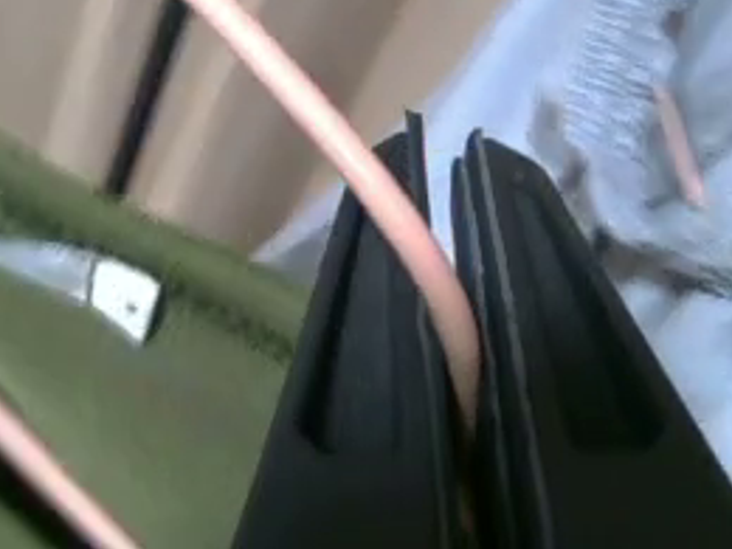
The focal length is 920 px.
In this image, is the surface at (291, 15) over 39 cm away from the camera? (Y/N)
Y
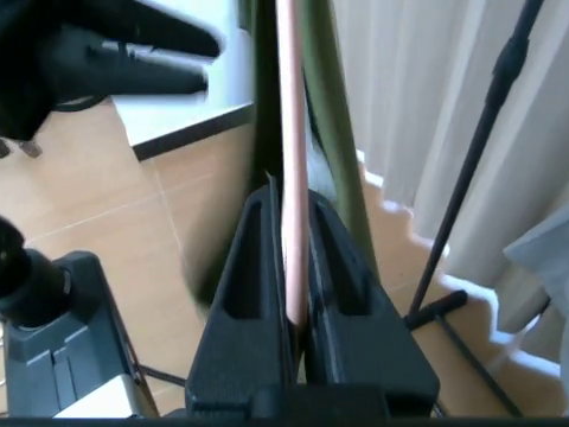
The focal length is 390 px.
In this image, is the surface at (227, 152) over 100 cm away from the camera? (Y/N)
Y
